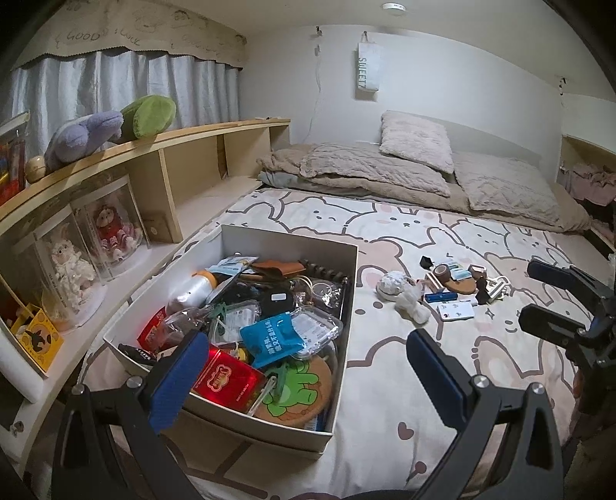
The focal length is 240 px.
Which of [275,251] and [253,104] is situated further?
[253,104]

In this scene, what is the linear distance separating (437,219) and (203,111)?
1.16 meters

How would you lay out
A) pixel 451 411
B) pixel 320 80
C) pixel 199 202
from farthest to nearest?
pixel 320 80 → pixel 199 202 → pixel 451 411

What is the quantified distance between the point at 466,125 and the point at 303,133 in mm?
1008

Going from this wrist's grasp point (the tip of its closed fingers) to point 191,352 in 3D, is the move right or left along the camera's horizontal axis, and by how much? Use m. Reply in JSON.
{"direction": "left", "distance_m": 0.049}

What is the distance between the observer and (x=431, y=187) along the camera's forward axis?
880 mm

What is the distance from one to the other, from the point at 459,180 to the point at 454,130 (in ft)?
1.22

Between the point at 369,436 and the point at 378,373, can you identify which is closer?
the point at 369,436

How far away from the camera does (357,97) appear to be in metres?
1.07

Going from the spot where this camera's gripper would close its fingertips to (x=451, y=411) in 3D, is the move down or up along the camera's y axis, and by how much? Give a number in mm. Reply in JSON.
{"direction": "down", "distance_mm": 19}

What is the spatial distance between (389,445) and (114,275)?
0.62 metres

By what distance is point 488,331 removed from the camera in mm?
347

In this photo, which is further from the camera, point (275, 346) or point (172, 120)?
point (172, 120)

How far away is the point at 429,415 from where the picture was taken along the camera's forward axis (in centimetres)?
23.8

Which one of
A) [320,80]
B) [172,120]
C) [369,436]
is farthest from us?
[320,80]

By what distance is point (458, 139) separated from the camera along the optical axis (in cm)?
103.3

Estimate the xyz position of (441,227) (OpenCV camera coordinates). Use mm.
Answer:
(480, -129, 729)

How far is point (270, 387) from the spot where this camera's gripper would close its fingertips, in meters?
0.13

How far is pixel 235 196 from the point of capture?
849 millimetres

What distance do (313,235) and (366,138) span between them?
2.958 feet

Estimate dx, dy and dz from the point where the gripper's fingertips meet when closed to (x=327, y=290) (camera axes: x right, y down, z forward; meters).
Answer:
(0.032, 0.004, 0.216)

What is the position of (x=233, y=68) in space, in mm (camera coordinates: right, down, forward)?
(-427, -1157, 994)

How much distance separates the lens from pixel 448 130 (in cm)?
102.6

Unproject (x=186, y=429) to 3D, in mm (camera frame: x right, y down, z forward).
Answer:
(-153, 211, 218)

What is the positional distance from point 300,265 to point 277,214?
17.30 inches

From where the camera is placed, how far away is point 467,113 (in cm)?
92.5

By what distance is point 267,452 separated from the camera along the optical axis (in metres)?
0.21
